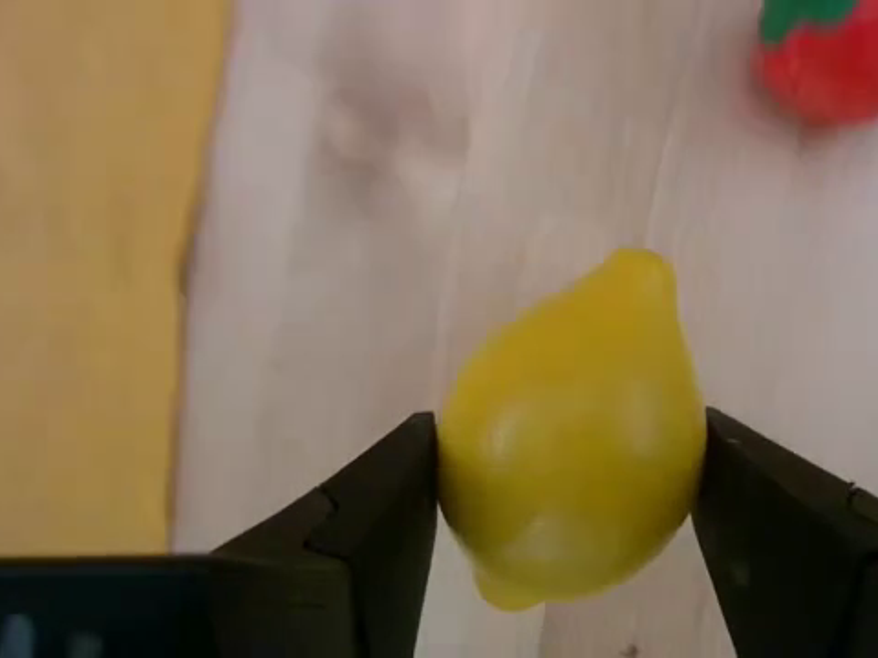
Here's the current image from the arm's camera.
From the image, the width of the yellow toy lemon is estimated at 0.04 meters.
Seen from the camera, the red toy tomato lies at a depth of 0.14 meters.
